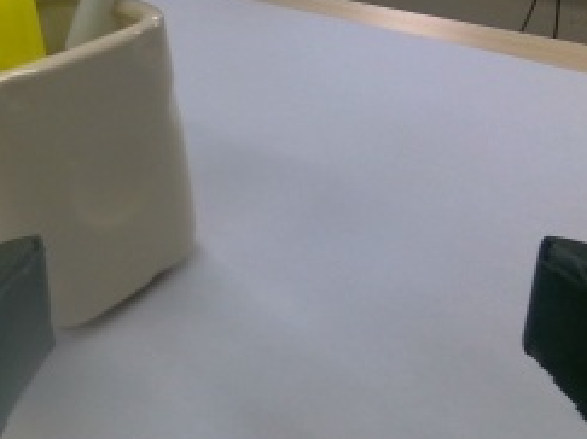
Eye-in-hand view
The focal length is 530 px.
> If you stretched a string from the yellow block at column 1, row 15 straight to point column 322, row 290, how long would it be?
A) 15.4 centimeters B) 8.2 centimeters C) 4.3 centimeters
A) 15.4 centimeters
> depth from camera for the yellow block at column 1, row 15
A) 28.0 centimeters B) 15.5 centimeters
B) 15.5 centimeters
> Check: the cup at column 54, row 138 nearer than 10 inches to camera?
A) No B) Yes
B) Yes
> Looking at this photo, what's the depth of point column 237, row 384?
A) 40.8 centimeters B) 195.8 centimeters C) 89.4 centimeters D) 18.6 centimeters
D) 18.6 centimeters
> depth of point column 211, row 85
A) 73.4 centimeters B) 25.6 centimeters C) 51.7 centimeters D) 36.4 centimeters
D) 36.4 centimeters
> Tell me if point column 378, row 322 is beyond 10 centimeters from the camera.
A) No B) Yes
B) Yes
